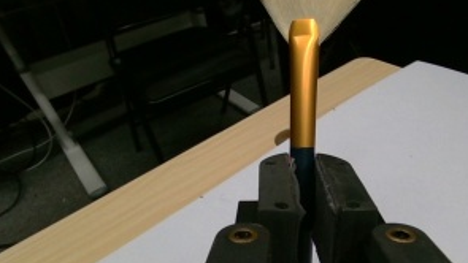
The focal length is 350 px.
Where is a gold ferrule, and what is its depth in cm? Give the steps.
Pixel: (303, 32)
Edge pixels: (303, 19), (303, 146)
Apparent size = 146 − 19 = 127 px
Physical size ≈ 3.5 cm
Depth = focal length × physical size ÷ apparent size = 350 × 3.5 ÷ 127 = 9.6 cm
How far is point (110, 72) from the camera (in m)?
1.360
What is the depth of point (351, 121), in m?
0.413
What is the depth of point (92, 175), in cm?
130.5
